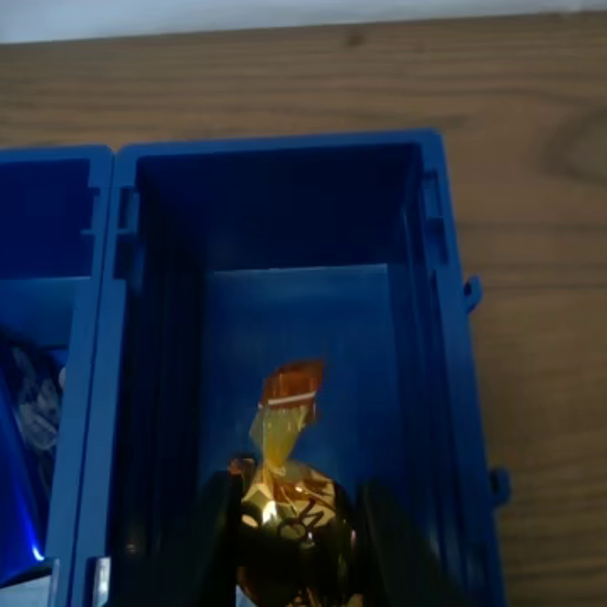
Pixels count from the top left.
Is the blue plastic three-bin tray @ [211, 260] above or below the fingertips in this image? In the image, the blue plastic three-bin tray @ [211, 260] is above the fingertips.
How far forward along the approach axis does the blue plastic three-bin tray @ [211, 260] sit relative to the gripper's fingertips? 13.5cm forward.
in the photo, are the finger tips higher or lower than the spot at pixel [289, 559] In the photo, the finger tips appear higher than the spot at pixel [289, 559].
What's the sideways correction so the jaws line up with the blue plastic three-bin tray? Best guess: 4.7cm to the left.
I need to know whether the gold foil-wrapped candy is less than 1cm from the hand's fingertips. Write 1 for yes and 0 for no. 0
